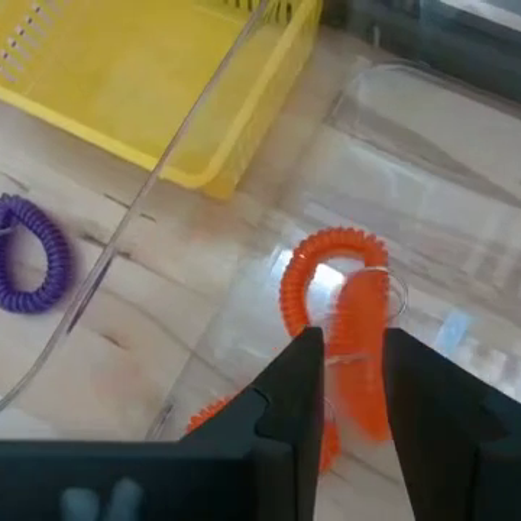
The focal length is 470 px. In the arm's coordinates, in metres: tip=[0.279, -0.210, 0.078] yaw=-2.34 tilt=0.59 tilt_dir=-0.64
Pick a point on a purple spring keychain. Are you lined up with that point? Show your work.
Purple spring keychain: at (12, 210)
Where the gripper would land: (353, 355)
Error right in the picture ≈ -0.160 m
Error up in the picture ≈ 0.068 m
Picture right, in the arm's axes = (cos(yaw), sin(yaw)) = (cos(-2.34), sin(-2.34)) = (-0.696, -0.718)
Picture up, in the arm's axes = (-sin(yaw), cos(yaw)) = (0.718, -0.696)
Move = error right × picture right + error up × picture up = -0.160 × (-0.696, -0.718) + 0.068 × (0.718, -0.696) = (0.160, 0.068) m
New position = tip + move = (0.279, -0.210) + (0.160, 0.068) = (0.439, -0.142) m
Distance to move = √(0.160² + 0.068²) = 0.174 m
Lined up (within 0.02 m)? 0.174 ≥ 0.02, so no
